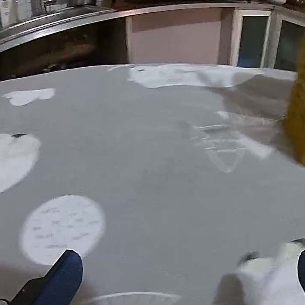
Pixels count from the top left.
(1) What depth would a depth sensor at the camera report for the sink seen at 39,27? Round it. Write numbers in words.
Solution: seventy-seven centimetres
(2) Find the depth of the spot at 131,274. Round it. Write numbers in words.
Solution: fourteen centimetres
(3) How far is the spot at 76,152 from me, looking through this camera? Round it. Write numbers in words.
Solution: twenty-three centimetres
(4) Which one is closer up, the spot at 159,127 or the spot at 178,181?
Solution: the spot at 178,181
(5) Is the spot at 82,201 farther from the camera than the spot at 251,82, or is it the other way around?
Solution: the spot at 251,82
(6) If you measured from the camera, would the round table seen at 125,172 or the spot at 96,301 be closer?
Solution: the spot at 96,301
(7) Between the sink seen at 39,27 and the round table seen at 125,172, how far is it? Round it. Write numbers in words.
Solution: eighty centimetres
